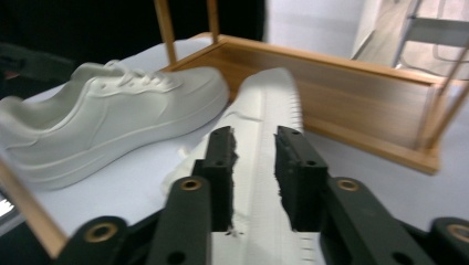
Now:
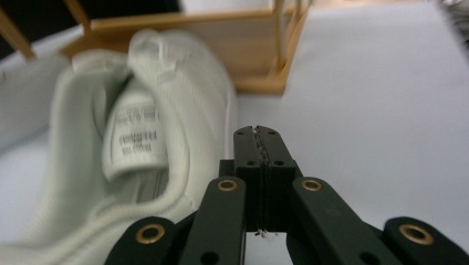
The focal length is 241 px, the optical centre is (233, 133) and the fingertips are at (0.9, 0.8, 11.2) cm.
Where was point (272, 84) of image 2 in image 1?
[423, 162]
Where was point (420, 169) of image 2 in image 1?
out of view
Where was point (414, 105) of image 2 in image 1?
out of view
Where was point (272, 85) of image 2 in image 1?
[422, 163]
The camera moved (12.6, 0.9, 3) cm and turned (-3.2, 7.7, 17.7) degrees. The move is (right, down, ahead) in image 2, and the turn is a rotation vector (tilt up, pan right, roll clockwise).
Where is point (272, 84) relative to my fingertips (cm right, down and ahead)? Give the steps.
In image 1: (423, 162)
Lens distortion: small
With the camera's turn undone = (423, 162) rotated by (3.2, -7.7, -17.7) degrees = (374, 97)
Shift in x = 374 − 272 = 102 px
Pixels from centre = 374 − 233 = 141 px
Depth = (focal length × move right − pixels from centre × move ahead) / shift = (241 × 12.6 − 141 × 3) / 102 = (3036.6 − 423) / 102 = 2613.6 / 102 = 25.6 cm
Right of the camera = (x − centre x) × depth / focal length = (272 − 233) × 25.6 / 241 = 4.1 cm
Down from the camera = (y − centre y) × depth / focal length = (84 − 133) × 25.6 / 241 = -5.2 cm
Offset = (right, down, depth) − fingertips = (4.1, -5.2, 25.6) − (0.9, 0.8, 11.2) = (3.2, -6.0, 14.4) cm
Would the fingertips close on that exact spot? no
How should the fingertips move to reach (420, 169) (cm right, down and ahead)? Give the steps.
In image 1: out of view, so can't triangulate
Estimated depth ≈ 17.1 cm
Right of the camera ≈ 13.5 cm
Down from the camera ≈ 2.6 cm
Offset = (right, down, depth) − fingertips = (13.5, 2.6, 17.1) − (0.9, 0.8, 11.2) = (12.6, 1.8, 5.9) cm
Would the fingertips close on that exact spot? no
